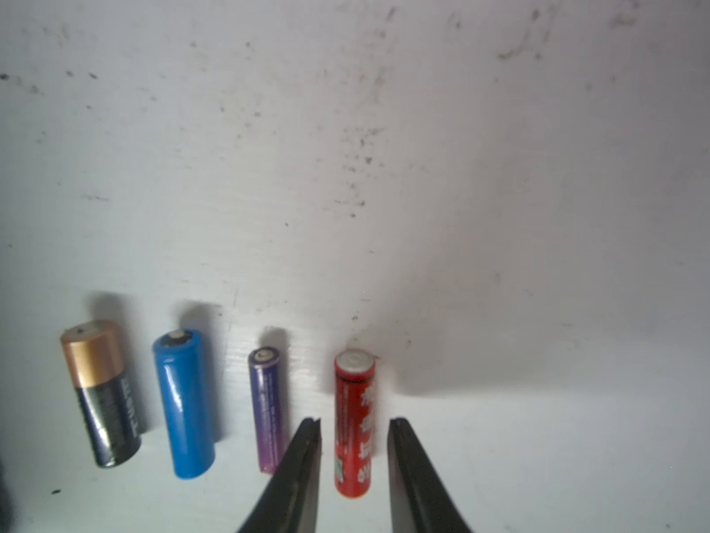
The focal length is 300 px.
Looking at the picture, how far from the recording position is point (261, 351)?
0.099m

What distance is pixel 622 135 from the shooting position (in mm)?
82

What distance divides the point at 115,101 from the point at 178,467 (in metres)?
0.110

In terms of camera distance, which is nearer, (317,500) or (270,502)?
(270,502)

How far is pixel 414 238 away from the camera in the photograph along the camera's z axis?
3.55 inches

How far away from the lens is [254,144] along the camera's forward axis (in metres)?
0.083

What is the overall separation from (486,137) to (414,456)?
0.081m

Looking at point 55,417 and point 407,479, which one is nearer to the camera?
point 407,479

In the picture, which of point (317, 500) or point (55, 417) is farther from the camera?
point (55, 417)

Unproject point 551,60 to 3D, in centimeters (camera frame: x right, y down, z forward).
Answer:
(5.0, -4.9, 7.7)

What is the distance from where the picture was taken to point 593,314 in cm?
9.6

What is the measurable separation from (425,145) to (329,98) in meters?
0.028

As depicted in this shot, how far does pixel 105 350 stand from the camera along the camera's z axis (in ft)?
0.306

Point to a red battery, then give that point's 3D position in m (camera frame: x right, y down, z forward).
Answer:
(353, 392), at (-0.001, 0.036, 0.092)

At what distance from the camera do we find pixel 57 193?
0.087m

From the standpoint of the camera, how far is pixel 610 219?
0.088 meters

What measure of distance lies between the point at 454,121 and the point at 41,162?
11.9 cm

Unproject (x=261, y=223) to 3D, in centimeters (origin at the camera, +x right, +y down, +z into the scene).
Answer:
(-2.8, -1.2, 8.9)
